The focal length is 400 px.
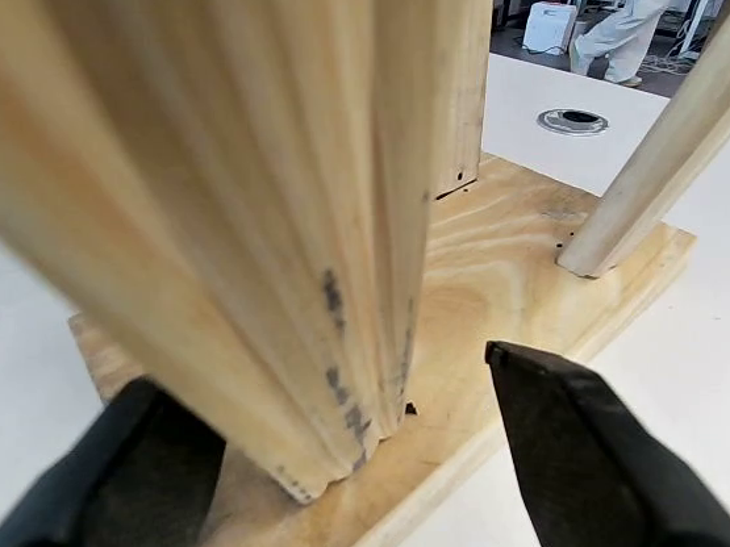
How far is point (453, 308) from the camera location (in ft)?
0.537

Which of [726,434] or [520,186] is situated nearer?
[726,434]

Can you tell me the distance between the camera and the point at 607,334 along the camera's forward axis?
160 millimetres

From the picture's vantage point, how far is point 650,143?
0.142 meters

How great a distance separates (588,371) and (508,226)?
5.76 inches

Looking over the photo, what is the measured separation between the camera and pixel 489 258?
0.617 feet

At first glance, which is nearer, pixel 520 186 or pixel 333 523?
pixel 333 523

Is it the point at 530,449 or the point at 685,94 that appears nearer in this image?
the point at 530,449

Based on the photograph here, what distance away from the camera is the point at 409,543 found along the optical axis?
108 millimetres

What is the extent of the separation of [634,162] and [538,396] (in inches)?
4.67

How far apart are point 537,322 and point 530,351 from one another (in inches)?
3.00

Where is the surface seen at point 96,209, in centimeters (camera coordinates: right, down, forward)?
(-3.0, -0.7, 4.8)

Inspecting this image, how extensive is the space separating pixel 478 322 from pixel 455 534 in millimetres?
76

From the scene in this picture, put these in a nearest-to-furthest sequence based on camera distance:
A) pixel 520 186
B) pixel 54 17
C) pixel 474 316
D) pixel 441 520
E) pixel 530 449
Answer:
pixel 54 17, pixel 530 449, pixel 441 520, pixel 474 316, pixel 520 186

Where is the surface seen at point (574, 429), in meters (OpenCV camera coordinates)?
(0.034, 0.025, 0.061)

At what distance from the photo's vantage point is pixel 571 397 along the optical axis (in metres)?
0.064

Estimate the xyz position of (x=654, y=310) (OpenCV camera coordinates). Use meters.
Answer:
(0.133, 0.017, 0.178)

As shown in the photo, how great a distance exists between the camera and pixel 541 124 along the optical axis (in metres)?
0.380

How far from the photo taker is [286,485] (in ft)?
0.298

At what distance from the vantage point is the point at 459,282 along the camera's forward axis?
0.581 feet

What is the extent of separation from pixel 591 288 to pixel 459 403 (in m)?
0.088

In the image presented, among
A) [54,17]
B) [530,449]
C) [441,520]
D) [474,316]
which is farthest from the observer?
[474,316]

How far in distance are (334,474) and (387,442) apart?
1.07 inches
